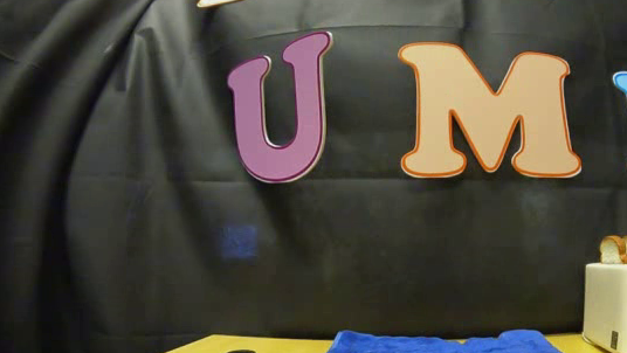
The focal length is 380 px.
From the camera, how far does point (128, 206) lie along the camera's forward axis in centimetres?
75.4

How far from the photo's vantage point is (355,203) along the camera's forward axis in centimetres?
67.0

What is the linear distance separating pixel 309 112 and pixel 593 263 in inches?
23.47

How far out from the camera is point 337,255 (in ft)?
2.179

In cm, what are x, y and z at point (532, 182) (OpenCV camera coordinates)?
(38.6, -0.2, 58.9)

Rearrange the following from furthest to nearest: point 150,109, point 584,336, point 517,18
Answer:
point 150,109
point 517,18
point 584,336

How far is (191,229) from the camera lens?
2.494ft

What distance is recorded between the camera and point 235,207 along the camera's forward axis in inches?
29.19

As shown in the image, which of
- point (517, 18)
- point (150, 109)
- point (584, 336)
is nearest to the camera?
point (584, 336)

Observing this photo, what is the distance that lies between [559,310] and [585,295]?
0.197 ft

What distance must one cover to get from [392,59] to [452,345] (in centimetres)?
60.5

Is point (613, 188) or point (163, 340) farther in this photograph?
point (163, 340)

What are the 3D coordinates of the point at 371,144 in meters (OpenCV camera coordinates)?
(0.103, -0.068, 0.683)

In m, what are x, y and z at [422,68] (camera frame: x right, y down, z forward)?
(0.189, -0.241, 0.668)

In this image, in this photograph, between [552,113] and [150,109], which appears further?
[150,109]

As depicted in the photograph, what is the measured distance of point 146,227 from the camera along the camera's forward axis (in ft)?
2.478

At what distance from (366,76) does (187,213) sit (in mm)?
473

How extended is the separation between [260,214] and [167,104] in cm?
39.0

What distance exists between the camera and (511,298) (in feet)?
1.832

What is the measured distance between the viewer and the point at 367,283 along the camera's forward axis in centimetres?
64.0

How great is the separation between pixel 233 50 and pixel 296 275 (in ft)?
1.930

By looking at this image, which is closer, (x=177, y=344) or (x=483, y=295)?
(x=483, y=295)

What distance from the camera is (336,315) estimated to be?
648mm
